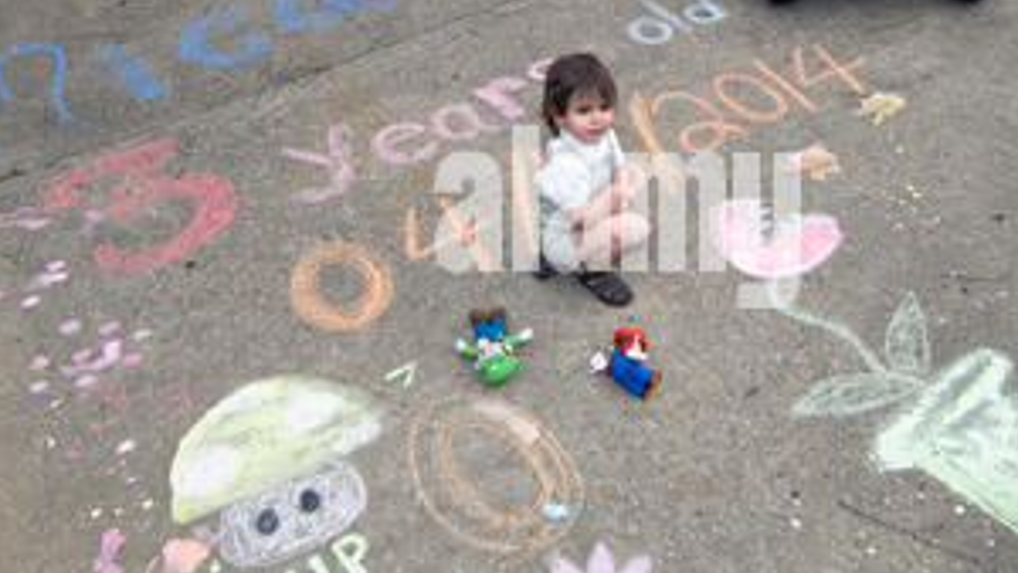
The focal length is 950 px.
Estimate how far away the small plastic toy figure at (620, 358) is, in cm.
264.6
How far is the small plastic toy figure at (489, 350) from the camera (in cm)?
271.1
